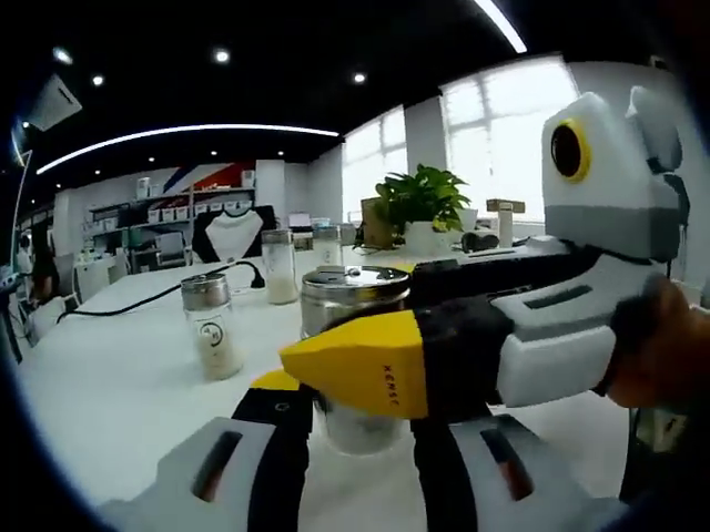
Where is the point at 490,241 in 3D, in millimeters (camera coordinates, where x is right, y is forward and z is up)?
(434, 700, 79)

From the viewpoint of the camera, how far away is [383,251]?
3.383 feet

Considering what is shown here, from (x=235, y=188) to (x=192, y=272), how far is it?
437.6 centimetres

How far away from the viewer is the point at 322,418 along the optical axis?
0.090m

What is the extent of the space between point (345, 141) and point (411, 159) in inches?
73.53

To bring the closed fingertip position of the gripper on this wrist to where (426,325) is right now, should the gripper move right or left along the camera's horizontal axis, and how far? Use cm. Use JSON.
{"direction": "right", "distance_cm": 1.8}

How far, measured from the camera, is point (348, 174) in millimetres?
4139

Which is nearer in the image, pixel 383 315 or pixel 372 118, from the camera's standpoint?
pixel 383 315

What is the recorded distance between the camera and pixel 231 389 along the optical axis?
14.9 cm

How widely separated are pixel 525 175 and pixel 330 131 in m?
3.228

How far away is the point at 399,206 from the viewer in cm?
88.2

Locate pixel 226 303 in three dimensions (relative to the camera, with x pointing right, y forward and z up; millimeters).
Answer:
(-113, 169, -32)

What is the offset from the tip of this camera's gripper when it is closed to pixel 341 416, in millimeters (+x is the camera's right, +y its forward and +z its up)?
(-6, -43, -12)

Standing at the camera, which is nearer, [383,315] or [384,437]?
[383,315]

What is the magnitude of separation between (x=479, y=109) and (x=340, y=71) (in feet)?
5.962

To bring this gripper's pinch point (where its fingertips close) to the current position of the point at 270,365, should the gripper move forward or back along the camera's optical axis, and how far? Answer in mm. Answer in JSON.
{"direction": "forward", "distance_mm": 67}

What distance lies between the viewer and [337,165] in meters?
4.356

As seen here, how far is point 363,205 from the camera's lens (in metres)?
1.160

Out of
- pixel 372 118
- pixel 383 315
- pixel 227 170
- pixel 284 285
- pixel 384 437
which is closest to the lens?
pixel 383 315

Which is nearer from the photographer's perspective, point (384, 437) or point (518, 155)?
point (384, 437)

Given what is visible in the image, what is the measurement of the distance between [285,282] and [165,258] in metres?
3.995

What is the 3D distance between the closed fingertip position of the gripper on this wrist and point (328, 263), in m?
0.302

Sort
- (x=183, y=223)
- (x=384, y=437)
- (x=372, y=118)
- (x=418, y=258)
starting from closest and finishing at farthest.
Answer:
(x=384, y=437) < (x=418, y=258) < (x=372, y=118) < (x=183, y=223)

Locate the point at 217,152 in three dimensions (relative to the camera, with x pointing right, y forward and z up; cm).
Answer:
(-321.4, 402.5, 250.1)

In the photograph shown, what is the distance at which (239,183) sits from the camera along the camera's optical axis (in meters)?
4.425

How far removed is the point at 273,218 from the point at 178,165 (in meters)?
4.799

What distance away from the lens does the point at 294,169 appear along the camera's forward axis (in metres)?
5.107
